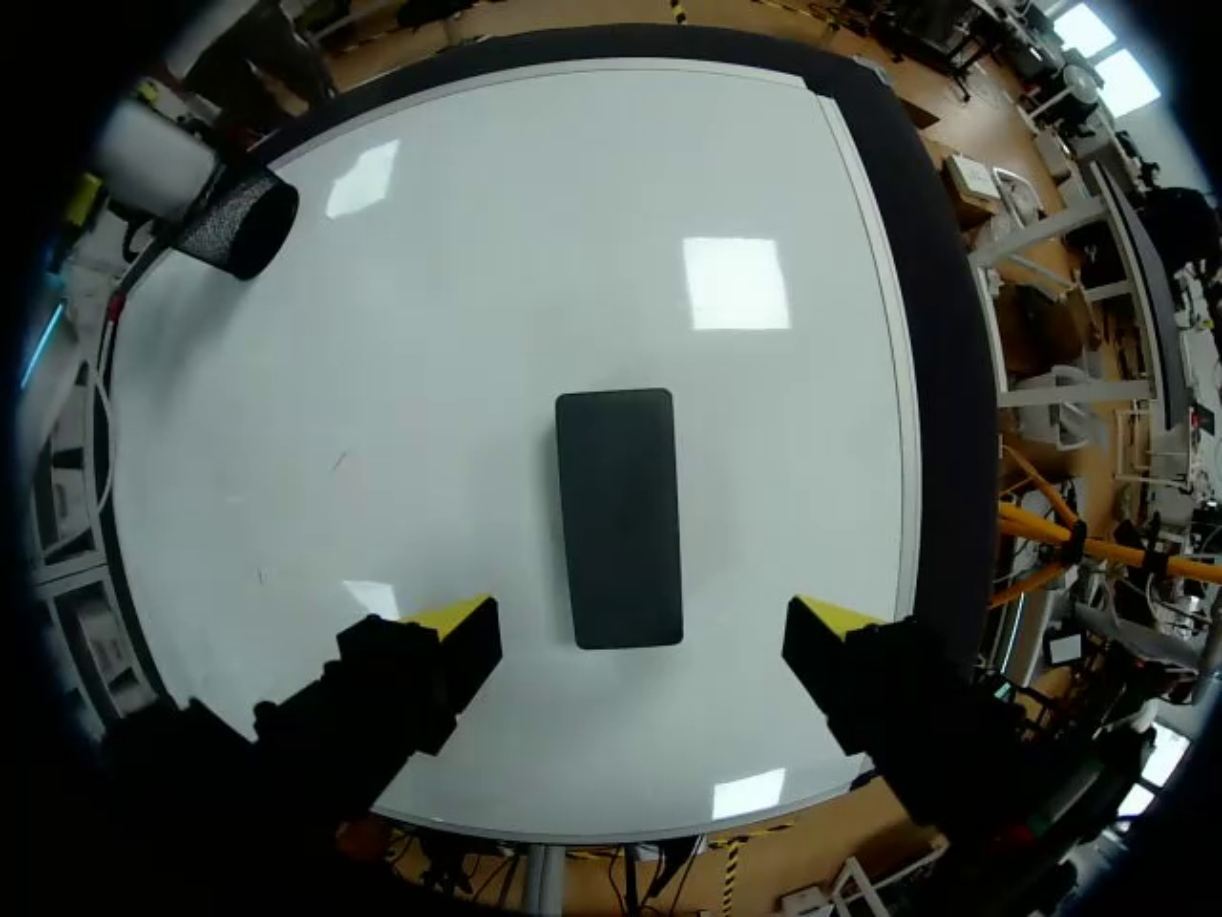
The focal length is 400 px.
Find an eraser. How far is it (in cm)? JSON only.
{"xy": [621, 501], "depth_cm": 15.7}
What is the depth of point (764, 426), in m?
0.20
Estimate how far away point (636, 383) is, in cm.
19.4
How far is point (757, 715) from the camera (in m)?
0.21
